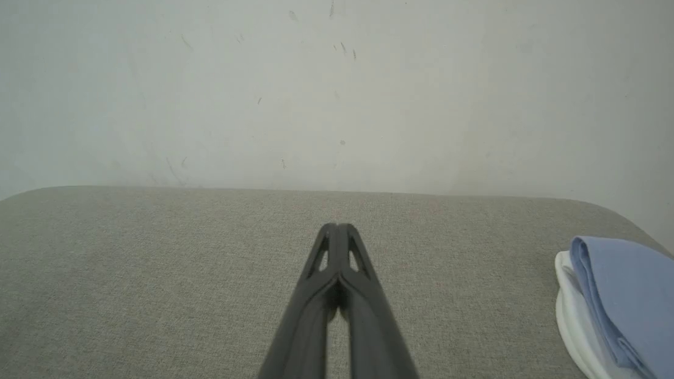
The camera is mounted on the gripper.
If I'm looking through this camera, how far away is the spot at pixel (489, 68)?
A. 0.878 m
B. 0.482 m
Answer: B
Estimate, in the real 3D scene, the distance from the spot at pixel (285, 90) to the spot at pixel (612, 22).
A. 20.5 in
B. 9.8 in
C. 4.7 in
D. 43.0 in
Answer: A
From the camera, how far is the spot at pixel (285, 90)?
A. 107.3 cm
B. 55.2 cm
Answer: B
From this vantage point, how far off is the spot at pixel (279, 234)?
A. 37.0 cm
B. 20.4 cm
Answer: A
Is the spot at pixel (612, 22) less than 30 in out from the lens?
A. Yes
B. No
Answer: A
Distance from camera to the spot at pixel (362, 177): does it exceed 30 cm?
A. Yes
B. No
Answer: A
